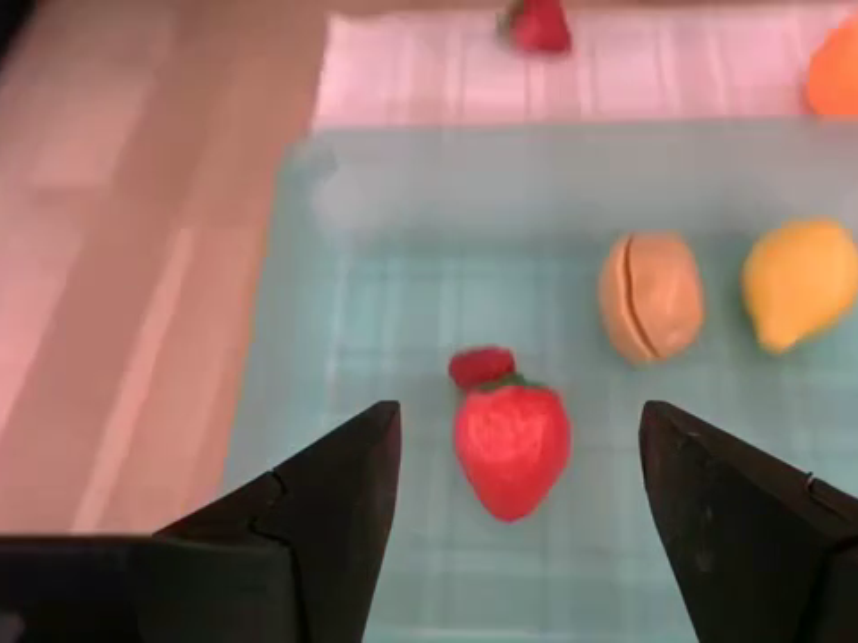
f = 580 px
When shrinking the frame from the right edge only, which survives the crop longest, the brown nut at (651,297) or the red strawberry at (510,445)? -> the red strawberry
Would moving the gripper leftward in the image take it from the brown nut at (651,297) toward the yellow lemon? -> no
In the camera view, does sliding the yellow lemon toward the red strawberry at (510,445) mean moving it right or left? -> left
